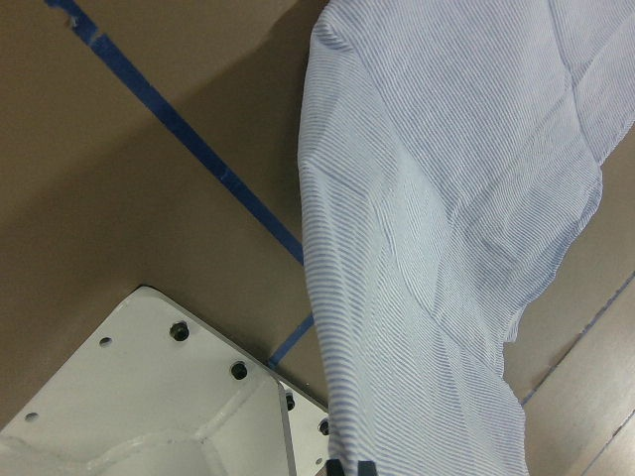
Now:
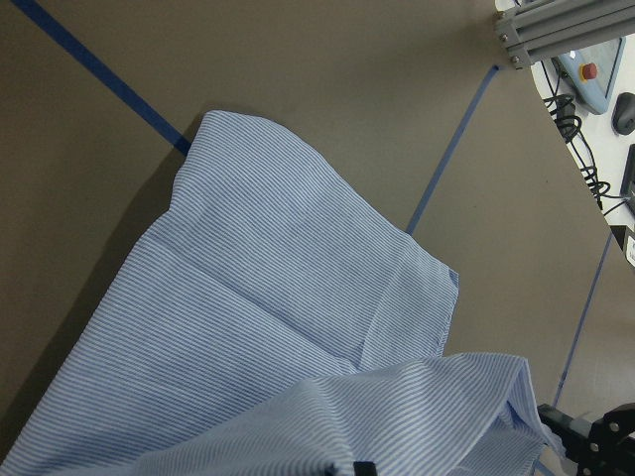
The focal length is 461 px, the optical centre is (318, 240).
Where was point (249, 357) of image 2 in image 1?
out of view
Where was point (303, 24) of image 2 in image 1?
out of view
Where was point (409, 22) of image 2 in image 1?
out of view
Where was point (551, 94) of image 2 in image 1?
out of view
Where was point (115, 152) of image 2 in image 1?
out of view
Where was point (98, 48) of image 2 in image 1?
out of view
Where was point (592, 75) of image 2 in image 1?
out of view
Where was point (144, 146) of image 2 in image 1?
out of view
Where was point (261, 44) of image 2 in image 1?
out of view
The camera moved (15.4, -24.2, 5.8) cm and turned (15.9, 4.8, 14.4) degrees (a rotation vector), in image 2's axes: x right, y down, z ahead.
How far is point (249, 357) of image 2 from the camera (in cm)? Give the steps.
Same point in image 1: out of view, so can't triangulate
Depth ≈ 34.3 cm
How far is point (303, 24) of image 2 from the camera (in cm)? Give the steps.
Same point in image 1: out of view, so can't triangulate
Depth ≈ 38.7 cm
